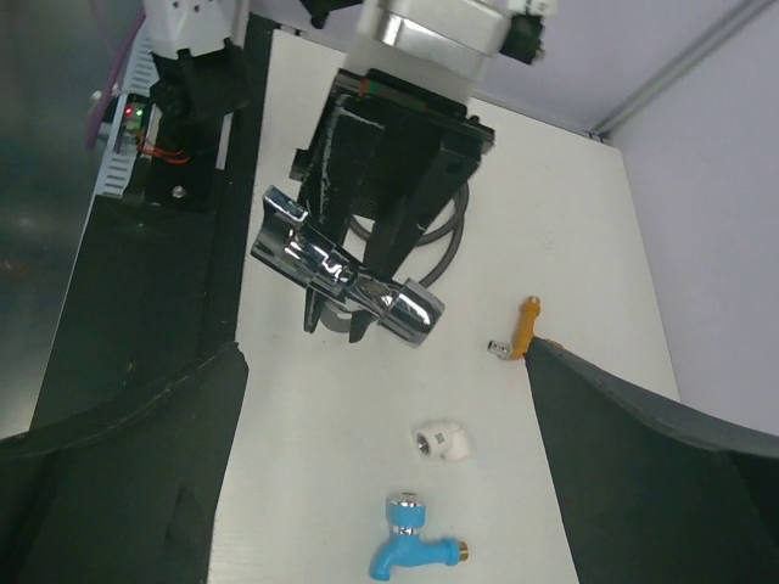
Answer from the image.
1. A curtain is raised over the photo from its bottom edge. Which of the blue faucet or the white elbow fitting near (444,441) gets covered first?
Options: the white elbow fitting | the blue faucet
the blue faucet
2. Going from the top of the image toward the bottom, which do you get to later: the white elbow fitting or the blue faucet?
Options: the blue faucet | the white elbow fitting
the blue faucet
